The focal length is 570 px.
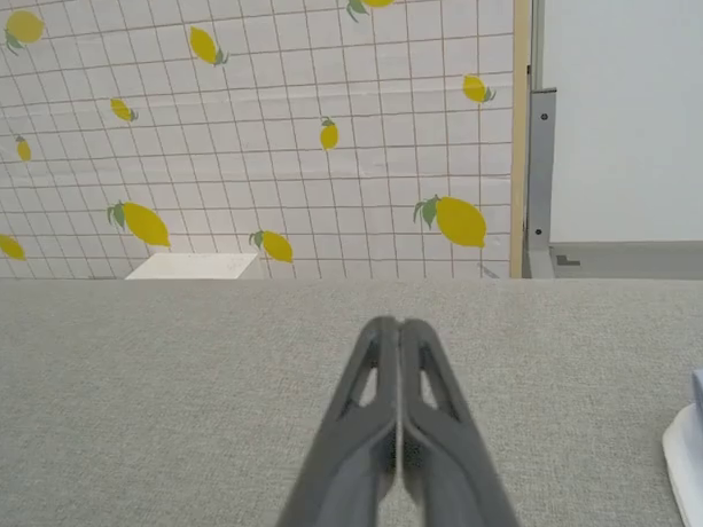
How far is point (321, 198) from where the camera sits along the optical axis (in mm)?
927

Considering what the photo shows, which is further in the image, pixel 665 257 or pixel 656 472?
pixel 665 257

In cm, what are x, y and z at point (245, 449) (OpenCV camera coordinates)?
(-5.6, 10.0, 30.2)

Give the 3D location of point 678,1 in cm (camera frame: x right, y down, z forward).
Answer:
(49.5, -39.8, 84.2)

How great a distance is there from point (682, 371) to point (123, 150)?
914 millimetres

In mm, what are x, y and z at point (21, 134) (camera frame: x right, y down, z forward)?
(-579, -226, 1018)

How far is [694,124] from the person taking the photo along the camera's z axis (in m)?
0.914

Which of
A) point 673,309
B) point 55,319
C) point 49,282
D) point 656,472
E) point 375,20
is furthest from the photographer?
point 375,20

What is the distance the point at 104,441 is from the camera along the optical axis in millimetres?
322

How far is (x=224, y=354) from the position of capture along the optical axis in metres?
0.387

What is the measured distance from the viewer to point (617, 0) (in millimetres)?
862

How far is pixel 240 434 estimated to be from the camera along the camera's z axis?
313mm

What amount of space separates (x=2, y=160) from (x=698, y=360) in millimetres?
1140

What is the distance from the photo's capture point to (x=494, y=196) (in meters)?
0.850

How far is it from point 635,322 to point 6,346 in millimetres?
459

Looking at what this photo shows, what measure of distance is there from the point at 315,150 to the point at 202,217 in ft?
0.831

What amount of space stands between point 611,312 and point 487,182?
47.7 cm

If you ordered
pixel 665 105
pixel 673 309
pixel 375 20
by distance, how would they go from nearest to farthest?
pixel 673 309 → pixel 375 20 → pixel 665 105

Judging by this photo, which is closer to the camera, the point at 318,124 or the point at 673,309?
the point at 673,309

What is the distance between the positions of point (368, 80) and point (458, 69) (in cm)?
12.8

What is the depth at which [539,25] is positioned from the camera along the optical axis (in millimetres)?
873

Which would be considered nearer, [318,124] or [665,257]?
[318,124]

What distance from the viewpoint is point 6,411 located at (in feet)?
1.176
